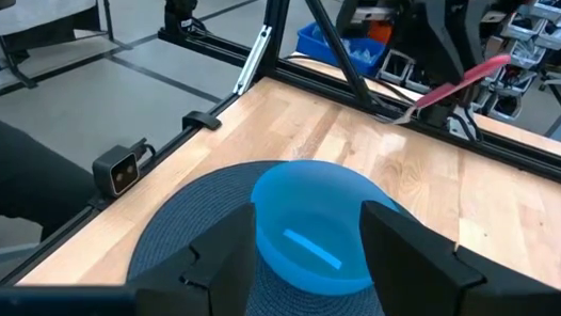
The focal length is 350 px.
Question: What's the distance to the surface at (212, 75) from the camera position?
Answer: The surface at (212, 75) has a depth from the camera of 247 centimeters.

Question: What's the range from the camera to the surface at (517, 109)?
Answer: The depth of the surface at (517, 109) is 202 centimeters.

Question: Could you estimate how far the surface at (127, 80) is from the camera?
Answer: Along the camera's viewing axis, the surface at (127, 80) is 223 centimeters out.

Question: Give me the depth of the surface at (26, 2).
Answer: Looking through the camera, the surface at (26, 2) is about 191 centimeters away.

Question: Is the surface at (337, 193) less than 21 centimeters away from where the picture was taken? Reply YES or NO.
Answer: NO.

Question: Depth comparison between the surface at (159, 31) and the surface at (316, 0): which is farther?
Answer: Between the surface at (316, 0) and the surface at (159, 31), the one that lies farther from the camera is the surface at (159, 31).

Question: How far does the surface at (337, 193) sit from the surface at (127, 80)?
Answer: The segment joining the surface at (127, 80) and the surface at (337, 193) has a length of 217 centimeters.

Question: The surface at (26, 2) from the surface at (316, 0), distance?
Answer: The direct distance between the surface at (26, 2) and the surface at (316, 0) works out to 207 centimeters.

